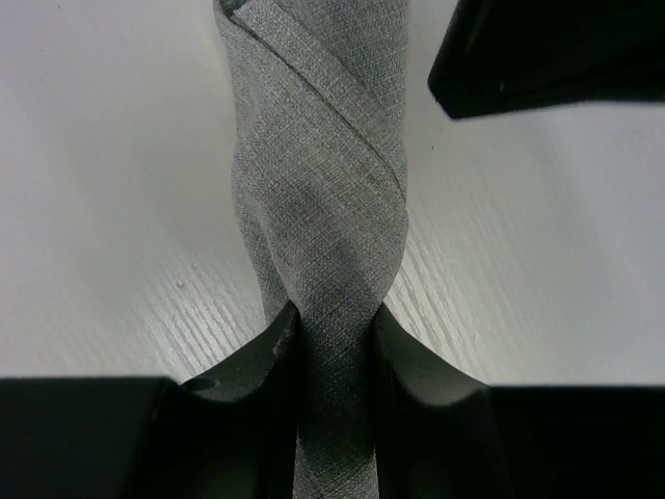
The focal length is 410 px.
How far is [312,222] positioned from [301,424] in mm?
58

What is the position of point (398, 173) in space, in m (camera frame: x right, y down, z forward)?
(0.019, -0.024, 0.127)

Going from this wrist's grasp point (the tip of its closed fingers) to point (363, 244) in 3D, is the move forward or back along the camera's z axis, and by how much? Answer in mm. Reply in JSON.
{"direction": "back", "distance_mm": 30}

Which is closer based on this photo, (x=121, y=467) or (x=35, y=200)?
(x=121, y=467)

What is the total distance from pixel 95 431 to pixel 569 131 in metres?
0.17

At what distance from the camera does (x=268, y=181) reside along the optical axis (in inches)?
4.77

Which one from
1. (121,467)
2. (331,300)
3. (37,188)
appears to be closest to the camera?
(121,467)

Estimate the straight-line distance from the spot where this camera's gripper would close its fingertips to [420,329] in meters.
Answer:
0.04

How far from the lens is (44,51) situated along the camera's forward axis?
5.32 inches

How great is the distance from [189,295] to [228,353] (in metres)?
0.03

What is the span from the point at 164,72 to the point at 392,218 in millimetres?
94

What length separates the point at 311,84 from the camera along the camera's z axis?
0.383 ft

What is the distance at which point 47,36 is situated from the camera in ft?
0.44

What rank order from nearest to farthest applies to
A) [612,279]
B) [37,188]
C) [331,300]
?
1. [331,300]
2. [37,188]
3. [612,279]

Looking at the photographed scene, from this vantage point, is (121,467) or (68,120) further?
(68,120)

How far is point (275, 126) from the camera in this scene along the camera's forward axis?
0.391 ft

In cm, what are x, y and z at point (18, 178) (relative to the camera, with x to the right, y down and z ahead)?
(-11.0, -2.5, 13.8)

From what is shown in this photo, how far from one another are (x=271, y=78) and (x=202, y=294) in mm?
79

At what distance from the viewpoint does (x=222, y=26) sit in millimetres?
128

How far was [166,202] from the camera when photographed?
0.14 meters

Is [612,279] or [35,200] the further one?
[612,279]

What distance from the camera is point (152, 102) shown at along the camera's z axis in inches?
5.51

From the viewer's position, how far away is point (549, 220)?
159mm

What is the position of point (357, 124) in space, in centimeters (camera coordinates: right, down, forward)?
(0.6, -3.7, 11.8)

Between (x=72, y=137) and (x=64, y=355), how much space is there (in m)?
0.08

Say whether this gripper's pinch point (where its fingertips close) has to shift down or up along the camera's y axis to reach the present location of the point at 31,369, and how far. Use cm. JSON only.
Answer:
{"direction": "down", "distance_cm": 2.4}

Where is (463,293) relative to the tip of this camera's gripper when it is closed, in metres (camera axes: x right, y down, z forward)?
(0.051, -0.002, 0.009)
